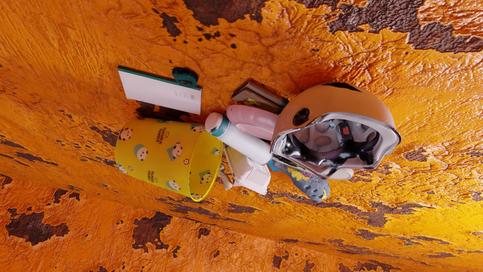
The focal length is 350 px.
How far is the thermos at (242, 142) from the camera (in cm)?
98.2
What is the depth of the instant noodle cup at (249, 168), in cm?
107.9
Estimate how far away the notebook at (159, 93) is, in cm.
89.9
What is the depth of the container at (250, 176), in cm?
121.6
